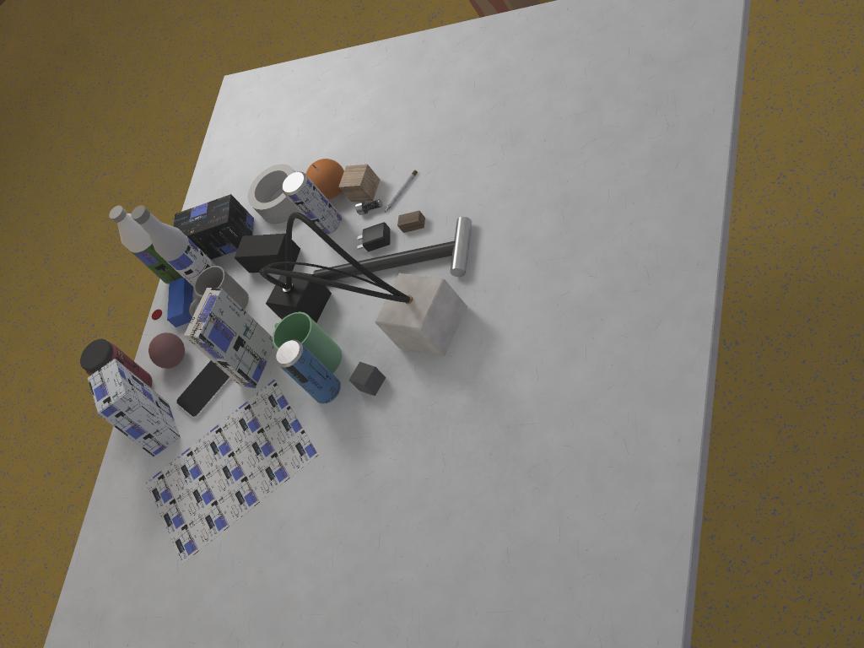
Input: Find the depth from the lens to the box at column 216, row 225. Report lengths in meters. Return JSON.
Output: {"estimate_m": 2.88}
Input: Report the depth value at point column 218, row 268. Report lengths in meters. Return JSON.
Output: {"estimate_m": 2.82}
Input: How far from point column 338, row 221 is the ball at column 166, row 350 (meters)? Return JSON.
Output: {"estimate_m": 0.40}
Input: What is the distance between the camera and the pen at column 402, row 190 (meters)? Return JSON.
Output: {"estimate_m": 2.80}
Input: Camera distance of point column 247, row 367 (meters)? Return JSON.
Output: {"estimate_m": 2.70}
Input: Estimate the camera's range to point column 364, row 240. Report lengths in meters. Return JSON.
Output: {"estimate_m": 2.75}
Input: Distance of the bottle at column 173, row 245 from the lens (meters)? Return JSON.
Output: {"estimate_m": 2.81}
